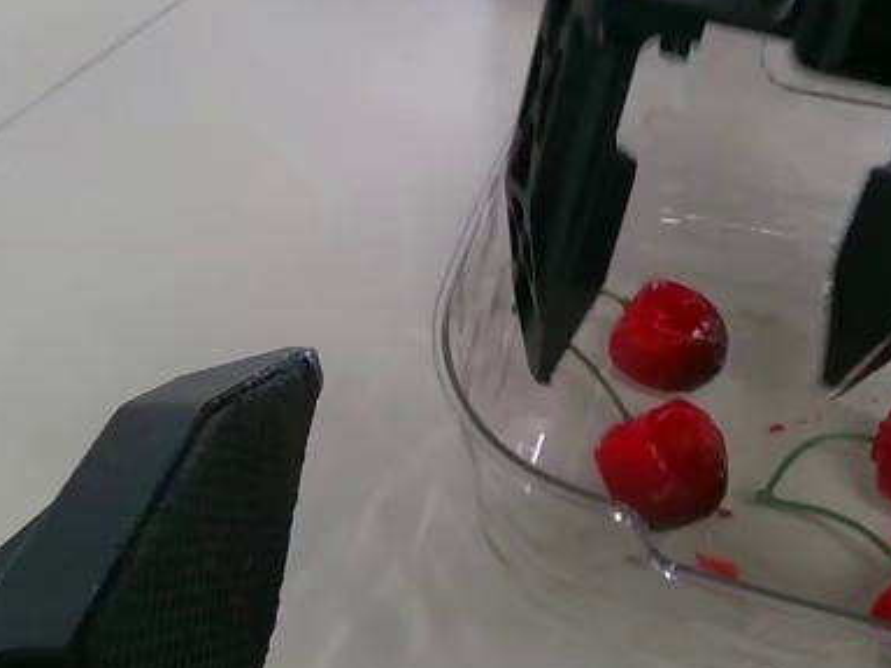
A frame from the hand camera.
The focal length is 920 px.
Question: How far are the cherry at (x=668, y=343) and the green stem at (x=617, y=403) from each other? Roughly is fine.
Answer: 24 mm

Question: Hey, how wide's the cherry at (x=668, y=343)? Roughly is fine.
Answer: 28 mm

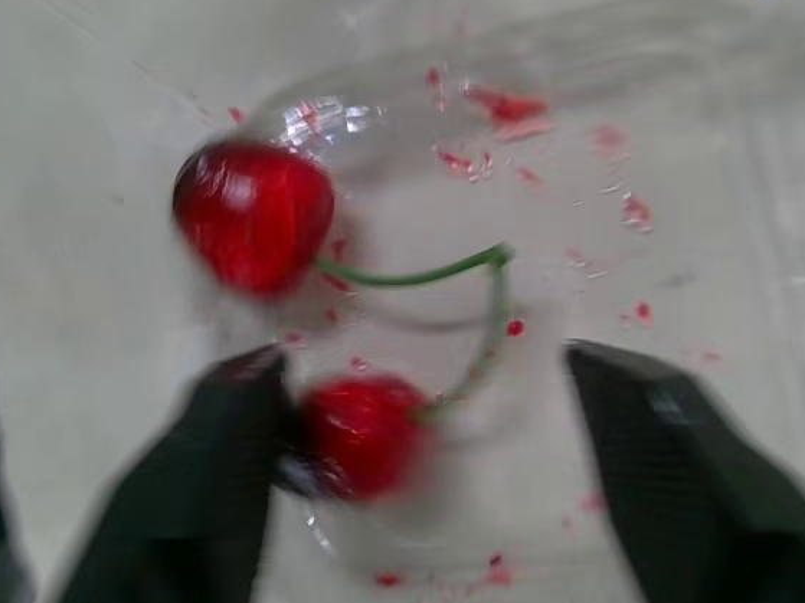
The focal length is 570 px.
Question: How far are the green stem at (x=494, y=256) and the red cherry at (x=254, y=206) from each other? Roughly is fine.
Answer: 47 mm

Question: Hey, how wide's the red cherry at (x=254, y=206)? Roughly is fine.
Answer: 29 mm

